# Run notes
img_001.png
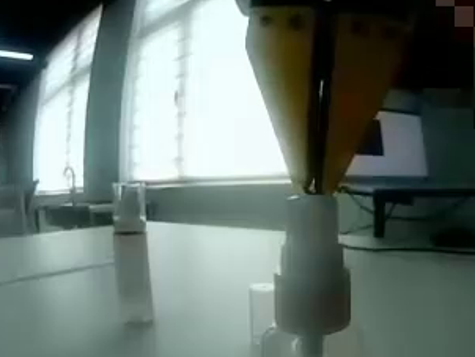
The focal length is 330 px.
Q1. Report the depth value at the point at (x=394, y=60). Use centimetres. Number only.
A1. 9

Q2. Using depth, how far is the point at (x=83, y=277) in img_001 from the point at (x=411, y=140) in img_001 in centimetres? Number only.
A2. 101

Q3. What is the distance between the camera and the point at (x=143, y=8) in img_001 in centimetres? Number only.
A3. 245

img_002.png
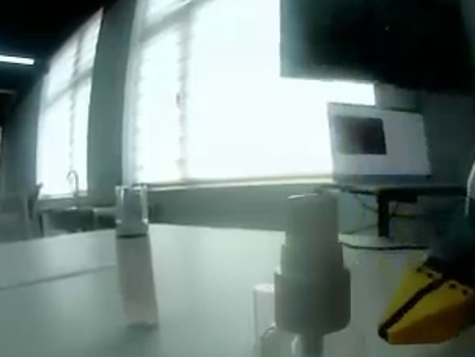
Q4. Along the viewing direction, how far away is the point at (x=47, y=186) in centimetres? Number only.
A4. 361

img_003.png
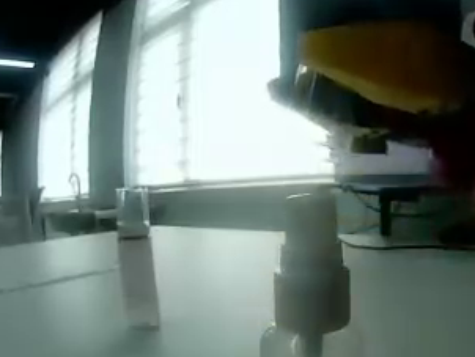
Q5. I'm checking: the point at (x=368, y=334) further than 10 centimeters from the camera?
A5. yes

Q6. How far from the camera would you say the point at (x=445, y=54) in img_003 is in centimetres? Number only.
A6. 8

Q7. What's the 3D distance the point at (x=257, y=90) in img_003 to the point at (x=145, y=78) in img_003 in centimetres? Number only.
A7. 107

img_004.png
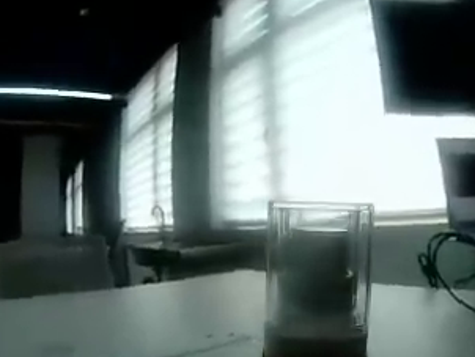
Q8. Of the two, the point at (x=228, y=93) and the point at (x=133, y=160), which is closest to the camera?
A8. point at (x=228, y=93)

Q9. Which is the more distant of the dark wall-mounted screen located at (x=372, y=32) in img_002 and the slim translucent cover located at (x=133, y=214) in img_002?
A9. dark wall-mounted screen

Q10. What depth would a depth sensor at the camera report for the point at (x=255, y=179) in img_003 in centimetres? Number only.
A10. 162

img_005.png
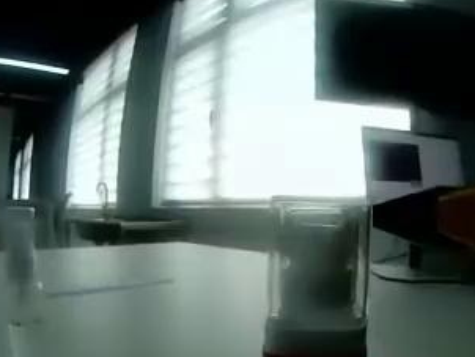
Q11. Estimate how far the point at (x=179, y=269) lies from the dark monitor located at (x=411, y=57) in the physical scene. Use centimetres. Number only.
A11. 85

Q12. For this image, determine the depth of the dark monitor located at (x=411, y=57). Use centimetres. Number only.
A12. 85

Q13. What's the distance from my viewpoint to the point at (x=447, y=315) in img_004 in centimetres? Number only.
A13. 45

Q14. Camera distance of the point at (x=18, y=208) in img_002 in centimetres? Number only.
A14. 100

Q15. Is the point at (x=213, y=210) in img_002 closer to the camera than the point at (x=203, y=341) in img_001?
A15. no

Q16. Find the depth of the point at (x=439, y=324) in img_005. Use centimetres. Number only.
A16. 29

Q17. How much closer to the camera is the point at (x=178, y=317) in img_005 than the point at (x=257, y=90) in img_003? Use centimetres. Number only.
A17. 130

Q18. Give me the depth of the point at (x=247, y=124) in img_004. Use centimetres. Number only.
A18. 213

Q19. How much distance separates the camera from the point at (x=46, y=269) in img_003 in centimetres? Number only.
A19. 53

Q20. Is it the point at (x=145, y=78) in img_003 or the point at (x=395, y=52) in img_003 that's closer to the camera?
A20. point at (x=395, y=52) in img_003

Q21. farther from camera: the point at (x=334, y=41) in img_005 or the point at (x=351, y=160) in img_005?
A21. point at (x=351, y=160) in img_005

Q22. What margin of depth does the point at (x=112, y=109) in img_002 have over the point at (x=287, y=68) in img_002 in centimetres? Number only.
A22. 161

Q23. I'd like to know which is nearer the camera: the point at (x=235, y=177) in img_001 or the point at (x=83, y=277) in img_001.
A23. point at (x=83, y=277) in img_001

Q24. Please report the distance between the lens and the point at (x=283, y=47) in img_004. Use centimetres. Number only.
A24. 193

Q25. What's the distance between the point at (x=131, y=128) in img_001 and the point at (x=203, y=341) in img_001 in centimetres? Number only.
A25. 231

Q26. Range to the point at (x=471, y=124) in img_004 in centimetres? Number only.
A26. 99

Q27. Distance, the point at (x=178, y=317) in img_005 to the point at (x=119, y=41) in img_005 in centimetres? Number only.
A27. 380

